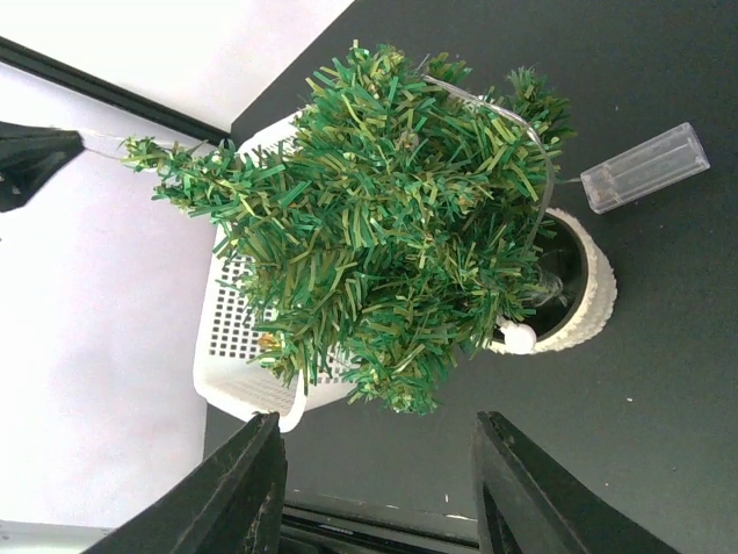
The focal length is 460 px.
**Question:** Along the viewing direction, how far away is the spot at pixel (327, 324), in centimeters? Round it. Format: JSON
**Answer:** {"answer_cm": 21}

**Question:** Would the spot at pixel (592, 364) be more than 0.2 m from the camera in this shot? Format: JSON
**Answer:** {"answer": true}

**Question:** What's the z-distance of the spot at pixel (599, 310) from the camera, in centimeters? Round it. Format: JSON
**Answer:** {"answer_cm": 31}

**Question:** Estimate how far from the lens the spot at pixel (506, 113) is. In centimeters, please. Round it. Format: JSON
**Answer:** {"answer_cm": 17}

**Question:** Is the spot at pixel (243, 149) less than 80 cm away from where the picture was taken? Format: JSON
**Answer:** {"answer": true}

